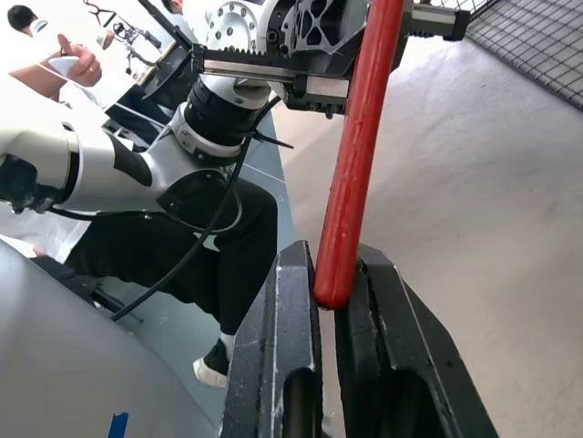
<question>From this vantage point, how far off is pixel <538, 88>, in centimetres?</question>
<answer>Estimated at 26.2 cm.</answer>
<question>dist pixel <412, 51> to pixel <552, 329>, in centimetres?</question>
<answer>Approximately 32.5 cm.</answer>
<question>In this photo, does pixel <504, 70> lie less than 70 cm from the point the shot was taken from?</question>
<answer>Yes.</answer>
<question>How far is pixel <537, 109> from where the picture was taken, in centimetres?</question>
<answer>The depth is 25.3 cm.</answer>
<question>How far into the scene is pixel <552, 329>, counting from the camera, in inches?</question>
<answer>The camera is 7.0 in from pixel <552, 329>.</answer>
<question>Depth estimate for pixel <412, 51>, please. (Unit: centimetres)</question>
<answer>Around 39.7 cm.</answer>
